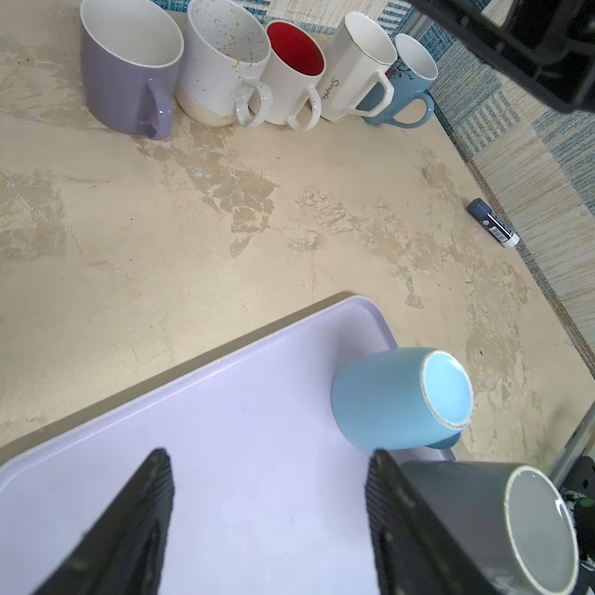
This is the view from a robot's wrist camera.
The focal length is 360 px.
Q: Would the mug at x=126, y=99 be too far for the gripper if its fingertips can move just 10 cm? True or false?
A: true
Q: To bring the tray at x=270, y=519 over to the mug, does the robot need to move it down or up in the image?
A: up
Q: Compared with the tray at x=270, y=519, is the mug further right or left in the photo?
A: left
